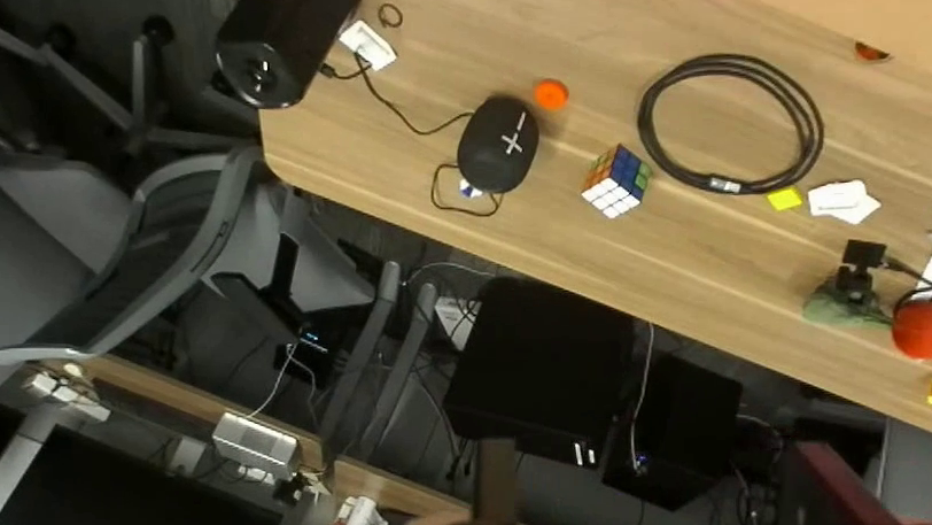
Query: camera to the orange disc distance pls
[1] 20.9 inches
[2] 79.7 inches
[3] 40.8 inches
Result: 3
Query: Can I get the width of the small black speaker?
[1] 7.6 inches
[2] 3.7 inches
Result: 2
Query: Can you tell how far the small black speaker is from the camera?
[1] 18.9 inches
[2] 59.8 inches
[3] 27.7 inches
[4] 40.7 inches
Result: 4
